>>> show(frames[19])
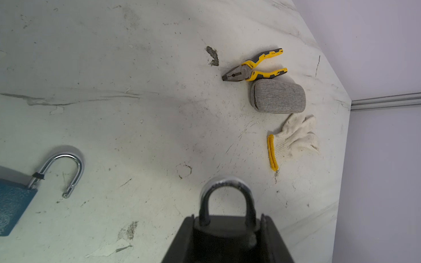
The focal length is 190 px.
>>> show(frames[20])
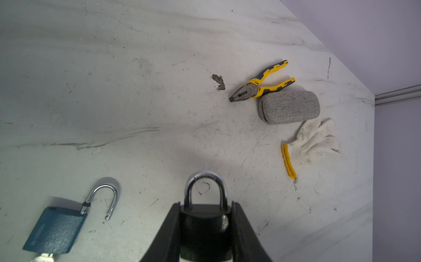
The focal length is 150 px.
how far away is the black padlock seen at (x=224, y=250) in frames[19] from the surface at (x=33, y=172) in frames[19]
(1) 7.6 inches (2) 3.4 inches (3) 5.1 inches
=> (1)
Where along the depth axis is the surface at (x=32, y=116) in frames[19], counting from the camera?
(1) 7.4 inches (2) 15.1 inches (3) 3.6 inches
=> (1)
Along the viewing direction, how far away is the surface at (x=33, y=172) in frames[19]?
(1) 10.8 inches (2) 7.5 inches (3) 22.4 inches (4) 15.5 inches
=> (2)
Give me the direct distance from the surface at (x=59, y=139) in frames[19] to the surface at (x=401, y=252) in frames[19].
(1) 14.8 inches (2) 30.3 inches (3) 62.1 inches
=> (2)
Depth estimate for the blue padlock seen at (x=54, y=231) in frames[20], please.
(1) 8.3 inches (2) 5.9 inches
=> (2)
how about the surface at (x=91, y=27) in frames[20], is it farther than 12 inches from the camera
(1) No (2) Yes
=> (1)
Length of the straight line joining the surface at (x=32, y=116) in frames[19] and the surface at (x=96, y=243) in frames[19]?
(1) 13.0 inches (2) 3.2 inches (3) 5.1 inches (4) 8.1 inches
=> (3)
